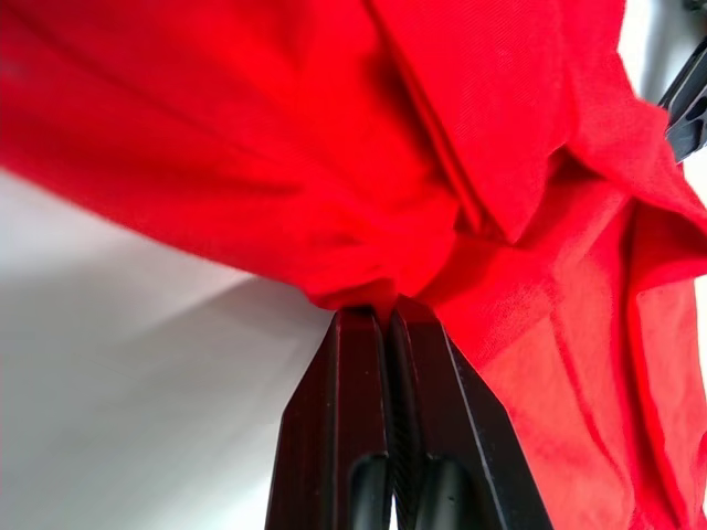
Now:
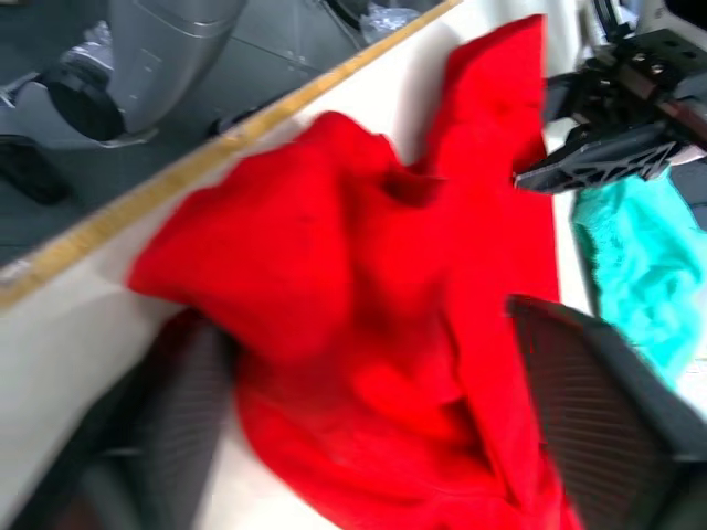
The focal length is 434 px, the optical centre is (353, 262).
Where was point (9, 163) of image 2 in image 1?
out of view
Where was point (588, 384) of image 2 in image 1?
on the gripper
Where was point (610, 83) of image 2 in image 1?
out of view
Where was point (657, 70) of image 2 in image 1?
out of view
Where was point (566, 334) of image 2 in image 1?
on the gripper
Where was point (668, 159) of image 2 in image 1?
out of view
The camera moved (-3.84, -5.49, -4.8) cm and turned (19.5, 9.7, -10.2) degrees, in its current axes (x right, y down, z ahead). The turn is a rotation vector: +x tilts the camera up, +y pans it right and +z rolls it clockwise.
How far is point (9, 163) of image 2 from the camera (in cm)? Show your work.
Match in image 1: out of view, so can't triangulate
Depth by eye ≈ 63.0 cm
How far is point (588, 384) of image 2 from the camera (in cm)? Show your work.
Match in image 1: it moves with the camera, so can't triangulate
Depth by eye ≈ 7.1 cm
